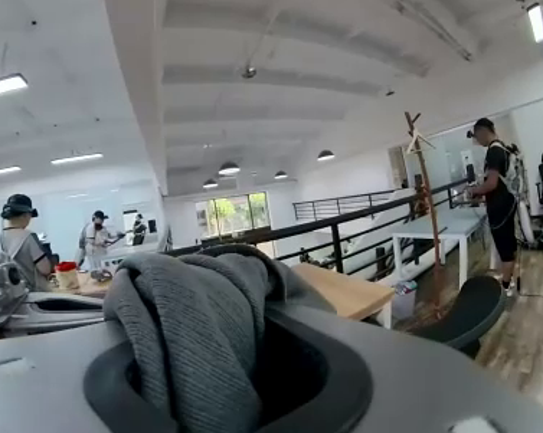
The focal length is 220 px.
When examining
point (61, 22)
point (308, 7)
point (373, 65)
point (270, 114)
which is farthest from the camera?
point (270, 114)

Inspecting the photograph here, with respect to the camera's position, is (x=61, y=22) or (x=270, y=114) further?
(x=270, y=114)

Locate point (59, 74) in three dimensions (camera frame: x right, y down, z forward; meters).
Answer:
(-3.119, -2.088, 1.878)

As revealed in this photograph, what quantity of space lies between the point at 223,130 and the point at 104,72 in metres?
3.362

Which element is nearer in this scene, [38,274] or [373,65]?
[38,274]

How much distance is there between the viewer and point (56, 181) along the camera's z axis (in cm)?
412.0

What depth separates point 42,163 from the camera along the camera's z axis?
12.484 ft

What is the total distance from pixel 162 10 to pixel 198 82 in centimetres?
158.5

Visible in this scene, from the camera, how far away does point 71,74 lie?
2.005 metres

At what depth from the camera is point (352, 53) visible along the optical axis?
309.3cm

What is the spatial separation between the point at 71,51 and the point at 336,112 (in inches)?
254.96

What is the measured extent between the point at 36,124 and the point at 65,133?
792 mm

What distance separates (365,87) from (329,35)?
8.601 ft

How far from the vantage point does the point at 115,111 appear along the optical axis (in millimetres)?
3468

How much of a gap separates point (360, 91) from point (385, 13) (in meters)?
2.613

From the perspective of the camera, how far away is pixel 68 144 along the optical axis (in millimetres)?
3998

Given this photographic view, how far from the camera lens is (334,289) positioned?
1.184m

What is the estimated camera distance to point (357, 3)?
205.7cm

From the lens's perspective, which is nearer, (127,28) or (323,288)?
(127,28)

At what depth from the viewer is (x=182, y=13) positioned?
177.0 cm

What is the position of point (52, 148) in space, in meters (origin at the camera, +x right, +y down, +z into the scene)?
(-5.765, -1.660, 3.830)

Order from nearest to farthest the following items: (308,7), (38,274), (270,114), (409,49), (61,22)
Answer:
(38,274), (61,22), (308,7), (409,49), (270,114)

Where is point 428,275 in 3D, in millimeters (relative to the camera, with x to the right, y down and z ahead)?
(1991, 776, 2528)
